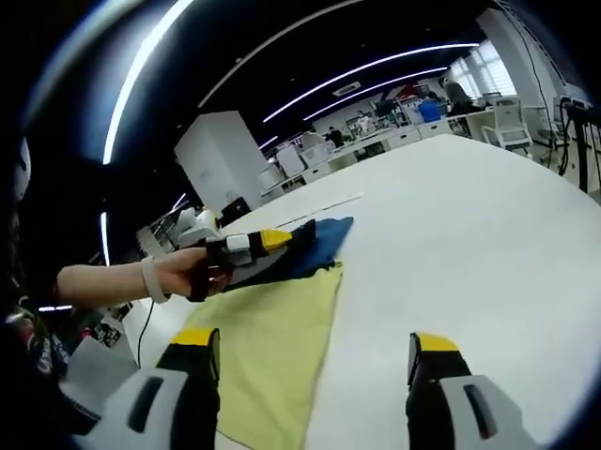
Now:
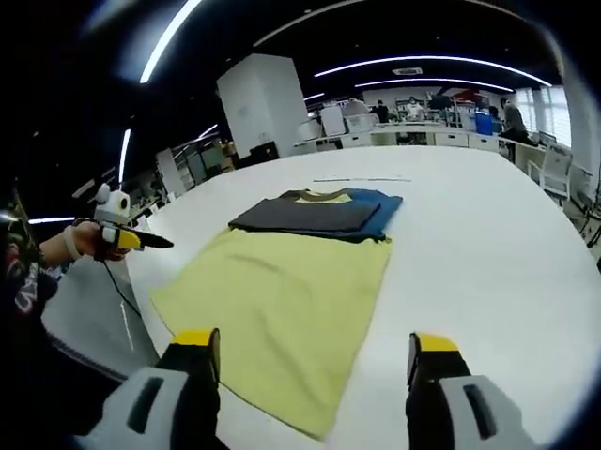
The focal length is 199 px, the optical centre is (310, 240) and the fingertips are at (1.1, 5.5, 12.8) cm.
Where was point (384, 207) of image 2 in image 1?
[334, 233]
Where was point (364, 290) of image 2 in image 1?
[318, 319]
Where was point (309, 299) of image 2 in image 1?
[270, 340]
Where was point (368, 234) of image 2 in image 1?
[320, 265]
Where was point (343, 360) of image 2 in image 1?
[302, 390]
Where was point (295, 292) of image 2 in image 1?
[258, 337]
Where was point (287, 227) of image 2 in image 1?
[250, 279]
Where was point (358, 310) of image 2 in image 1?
[312, 341]
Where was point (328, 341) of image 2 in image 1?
[288, 375]
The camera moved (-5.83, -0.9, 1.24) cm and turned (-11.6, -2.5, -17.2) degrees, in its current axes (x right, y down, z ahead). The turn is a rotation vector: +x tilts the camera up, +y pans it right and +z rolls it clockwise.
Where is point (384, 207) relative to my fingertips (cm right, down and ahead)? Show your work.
In image 1: (334, 233)
Lens distortion: too large to triangulate
Depth ≈ 32.3 cm
Right of the camera ≈ 12.7 cm
Down from the camera ≈ -5.6 cm
From the fingertips = (right, down, depth) - fingertips = (12.7, -5.6, 32.3) - (1.1, 5.5, 12.8) = (11.6, -11.1, 19.5) cm
Between the fingers? no
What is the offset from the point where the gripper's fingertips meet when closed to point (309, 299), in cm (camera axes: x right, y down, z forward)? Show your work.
In image 1: (270, 340)
Lens distortion: too large to triangulate
Depth ≈ 20.3 cm
Right of the camera ≈ -0.2 cm
Down from the camera ≈ 6.3 cm
From the fingertips = (right, down, depth) - fingertips = (-0.2, 6.3, 20.3) - (1.1, 5.5, 12.8) = (-1.3, 0.8, 7.5) cm
Between the fingers? no
